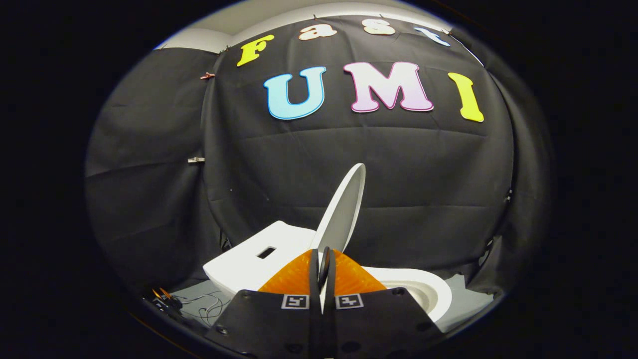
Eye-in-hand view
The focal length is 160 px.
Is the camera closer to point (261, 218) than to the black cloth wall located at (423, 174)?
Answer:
no
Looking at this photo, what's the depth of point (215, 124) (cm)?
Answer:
I'd estimate 85 cm.
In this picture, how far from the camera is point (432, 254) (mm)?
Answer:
627 mm, roughly.
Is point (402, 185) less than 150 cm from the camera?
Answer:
yes
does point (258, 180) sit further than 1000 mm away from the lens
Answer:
no
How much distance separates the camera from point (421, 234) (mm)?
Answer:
Maybe 630 mm.
